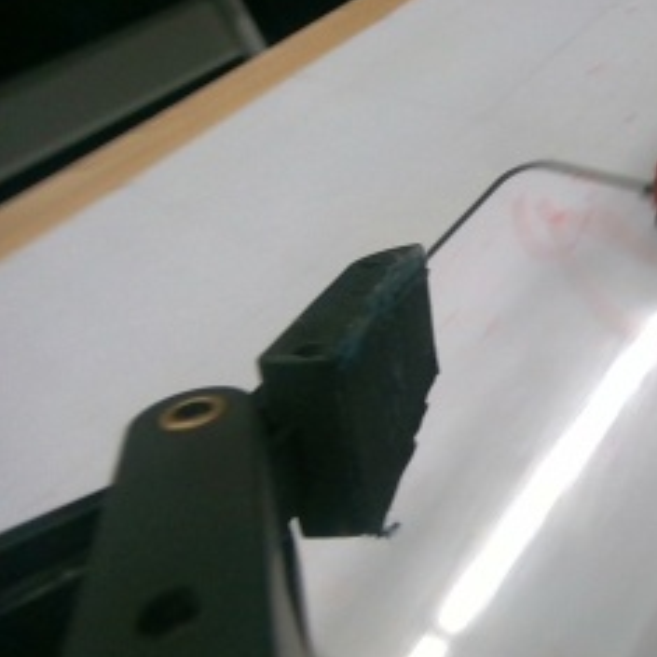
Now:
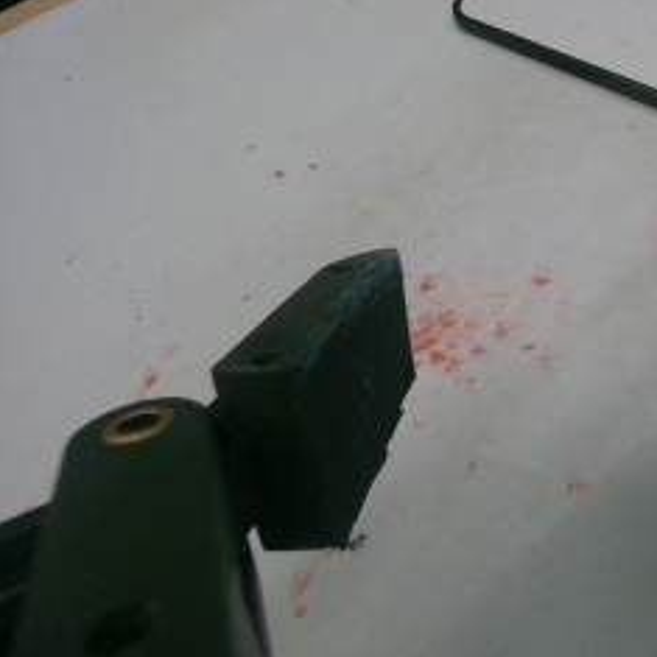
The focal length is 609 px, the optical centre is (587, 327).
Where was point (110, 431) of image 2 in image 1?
on the gripper
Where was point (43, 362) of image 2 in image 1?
out of view
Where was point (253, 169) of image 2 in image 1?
out of view
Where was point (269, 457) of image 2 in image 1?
on the gripper
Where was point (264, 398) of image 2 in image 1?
on the gripper
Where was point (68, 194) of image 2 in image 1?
out of view
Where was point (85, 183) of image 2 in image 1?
out of view
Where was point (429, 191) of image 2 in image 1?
out of view
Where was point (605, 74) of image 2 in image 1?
out of view
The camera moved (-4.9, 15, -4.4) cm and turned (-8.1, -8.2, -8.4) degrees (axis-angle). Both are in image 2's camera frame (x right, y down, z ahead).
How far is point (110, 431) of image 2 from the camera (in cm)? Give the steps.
Same point in image 1: it moves with the camera, so can't triangulate
Depth ≈ 7.0 cm
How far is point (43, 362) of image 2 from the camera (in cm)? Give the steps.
Same point in image 1: out of view, so can't triangulate
Depth ≈ 17.5 cm
